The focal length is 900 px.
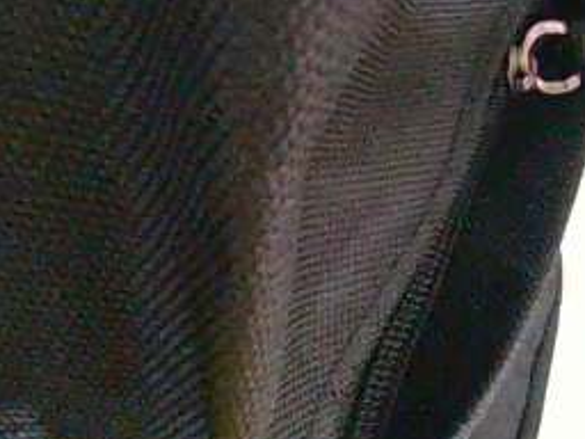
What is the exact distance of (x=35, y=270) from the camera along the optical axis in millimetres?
92

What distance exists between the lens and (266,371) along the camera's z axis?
87mm

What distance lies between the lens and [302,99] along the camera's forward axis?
77 millimetres

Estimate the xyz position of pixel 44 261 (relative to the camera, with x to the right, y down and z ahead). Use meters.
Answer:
(-0.026, 0.004, 0.092)

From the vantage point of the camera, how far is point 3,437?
98 mm

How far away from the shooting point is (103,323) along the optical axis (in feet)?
0.309

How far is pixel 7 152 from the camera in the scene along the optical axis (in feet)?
0.284

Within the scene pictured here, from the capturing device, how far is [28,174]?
0.288 ft

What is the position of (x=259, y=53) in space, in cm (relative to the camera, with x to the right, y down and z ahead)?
(-0.3, -1.4, 7.6)

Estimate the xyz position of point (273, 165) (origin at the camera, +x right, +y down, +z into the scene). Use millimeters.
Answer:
(-2, -5, 80)

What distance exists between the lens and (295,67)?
7.6cm

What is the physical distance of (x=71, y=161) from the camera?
0.287 ft
